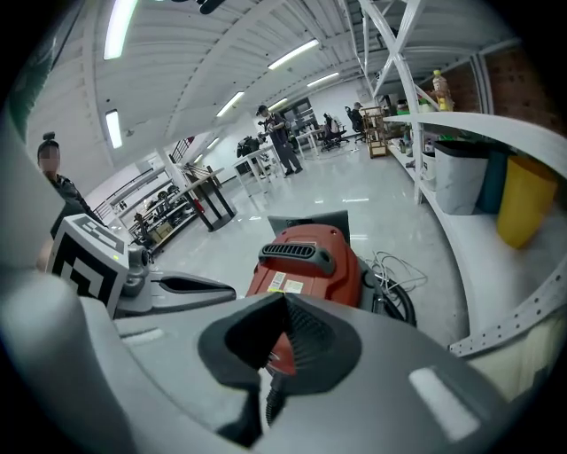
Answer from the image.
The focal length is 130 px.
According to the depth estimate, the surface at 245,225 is 1.63 m from the camera.
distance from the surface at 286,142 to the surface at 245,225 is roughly 2.08 m
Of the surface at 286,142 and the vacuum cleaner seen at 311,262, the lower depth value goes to the vacuum cleaner seen at 311,262.
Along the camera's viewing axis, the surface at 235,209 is 2.45 m out.
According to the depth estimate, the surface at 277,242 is 0.30 m from the camera.
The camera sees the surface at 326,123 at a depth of 3.52 m.
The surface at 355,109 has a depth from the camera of 2.97 m.
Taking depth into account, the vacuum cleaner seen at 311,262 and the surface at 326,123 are 4.87 m apart.
